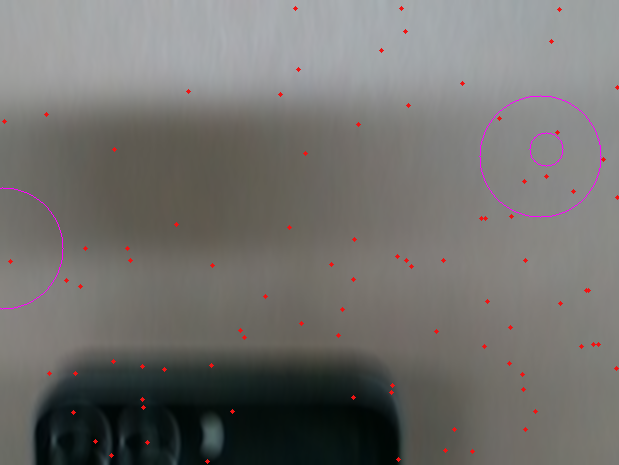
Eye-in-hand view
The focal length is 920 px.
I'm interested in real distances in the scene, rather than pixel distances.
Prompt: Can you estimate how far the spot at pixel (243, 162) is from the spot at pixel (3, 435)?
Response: roughly 7.6 centimeters

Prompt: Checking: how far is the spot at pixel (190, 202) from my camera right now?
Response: roughly 18.0 centimeters

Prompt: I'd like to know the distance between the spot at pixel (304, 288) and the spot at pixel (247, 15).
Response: roughly 5.4 centimeters

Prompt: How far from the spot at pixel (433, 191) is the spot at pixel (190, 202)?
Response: roughly 4.7 centimeters

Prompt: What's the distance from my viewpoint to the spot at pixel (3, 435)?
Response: roughly 18.6 centimeters

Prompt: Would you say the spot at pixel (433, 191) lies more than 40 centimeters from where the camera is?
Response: no

